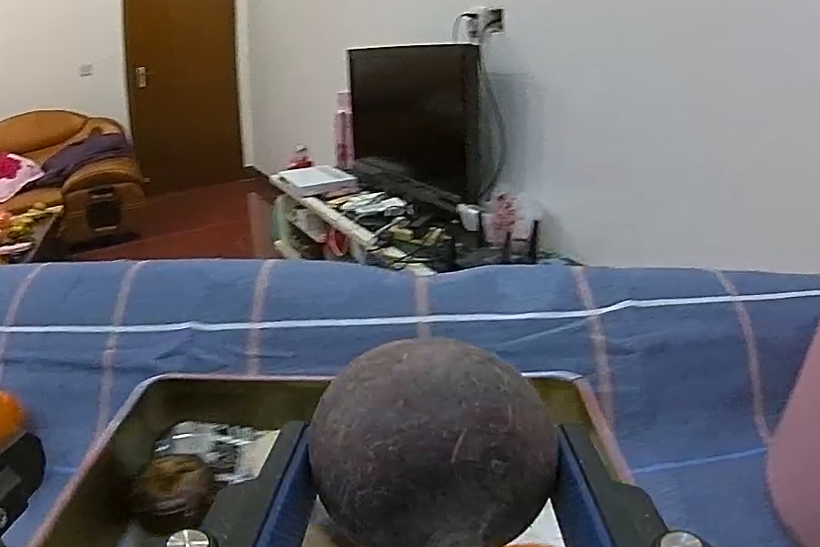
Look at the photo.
the dark knobbly fruit located at [430, 438] span across (cm) ... 4.4
